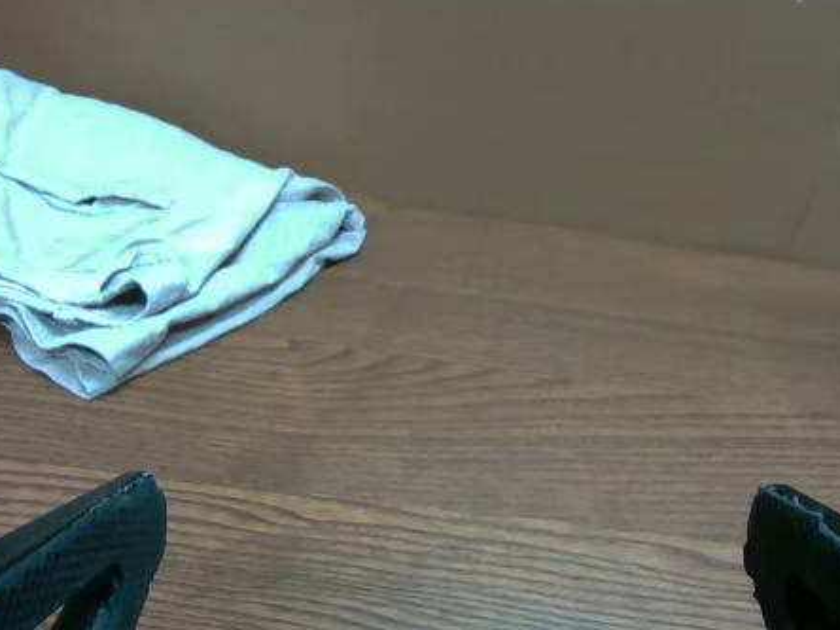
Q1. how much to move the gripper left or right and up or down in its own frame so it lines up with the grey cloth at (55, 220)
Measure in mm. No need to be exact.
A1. left 271 / down 65

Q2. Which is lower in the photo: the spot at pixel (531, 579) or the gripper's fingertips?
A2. the spot at pixel (531, 579)

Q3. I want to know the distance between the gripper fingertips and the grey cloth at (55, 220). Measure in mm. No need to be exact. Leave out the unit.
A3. 421

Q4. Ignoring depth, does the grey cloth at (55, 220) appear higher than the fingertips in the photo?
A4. yes

